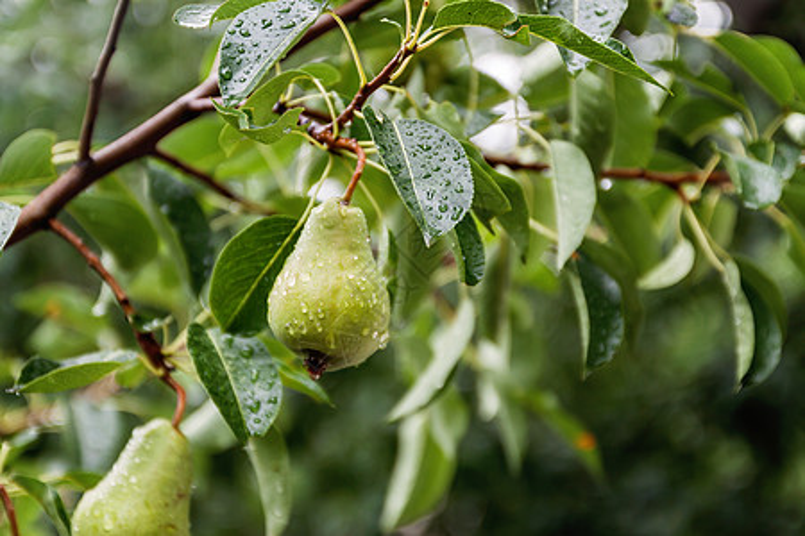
| viewer distance to the green pear at (331, 292) | 0.584 m |
| the green leaf at (584, 45) camera range | 0.575 m |
| the surface at (406, 254) z-depth | 0.707 m |
| measured depth of the surface at (158, 451) | 0.679 m |
